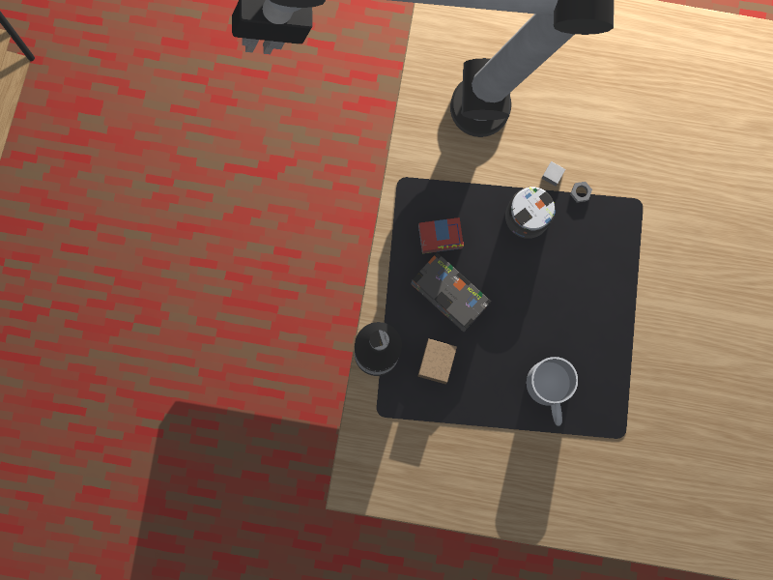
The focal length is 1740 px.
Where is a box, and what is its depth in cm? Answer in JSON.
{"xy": [450, 292], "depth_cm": 291.6}
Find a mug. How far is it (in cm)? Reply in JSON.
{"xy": [552, 384], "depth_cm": 297.2}
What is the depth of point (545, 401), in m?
2.891
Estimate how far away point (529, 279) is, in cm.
299.5
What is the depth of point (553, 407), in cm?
294.6
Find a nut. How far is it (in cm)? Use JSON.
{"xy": [586, 188], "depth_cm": 300.3}
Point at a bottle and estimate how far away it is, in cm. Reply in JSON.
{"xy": [377, 348], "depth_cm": 267.5}
